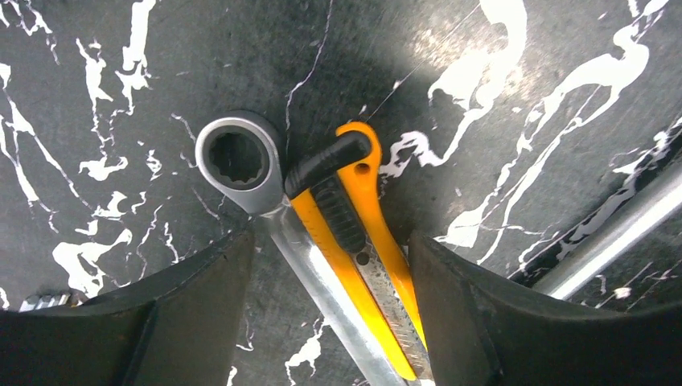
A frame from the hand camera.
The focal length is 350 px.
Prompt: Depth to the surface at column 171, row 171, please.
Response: 14.6 cm.

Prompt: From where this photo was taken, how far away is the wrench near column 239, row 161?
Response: 14.1 cm.

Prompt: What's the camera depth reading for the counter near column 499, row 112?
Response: 12.4 cm.

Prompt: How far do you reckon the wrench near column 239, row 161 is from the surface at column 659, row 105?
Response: 15.3 cm.

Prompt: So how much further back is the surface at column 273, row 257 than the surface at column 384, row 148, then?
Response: 2.8 cm.

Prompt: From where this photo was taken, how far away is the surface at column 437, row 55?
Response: 11.7 cm.

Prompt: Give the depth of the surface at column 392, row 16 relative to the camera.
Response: 11.3 cm.

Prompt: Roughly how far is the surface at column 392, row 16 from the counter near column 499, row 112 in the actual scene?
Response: 5.1 cm.

